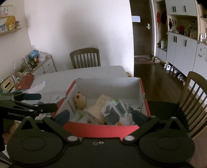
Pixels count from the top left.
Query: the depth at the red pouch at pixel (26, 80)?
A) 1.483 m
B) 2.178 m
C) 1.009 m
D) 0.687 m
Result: D
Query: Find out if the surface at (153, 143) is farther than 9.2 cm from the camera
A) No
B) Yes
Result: A
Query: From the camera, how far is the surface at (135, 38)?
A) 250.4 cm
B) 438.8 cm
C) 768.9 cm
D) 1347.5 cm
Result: A
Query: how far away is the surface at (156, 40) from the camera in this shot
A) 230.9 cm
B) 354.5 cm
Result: A
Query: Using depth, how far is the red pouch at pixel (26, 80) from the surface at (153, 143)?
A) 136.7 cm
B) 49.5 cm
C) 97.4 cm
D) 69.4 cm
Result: C
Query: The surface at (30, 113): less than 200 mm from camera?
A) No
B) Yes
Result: B
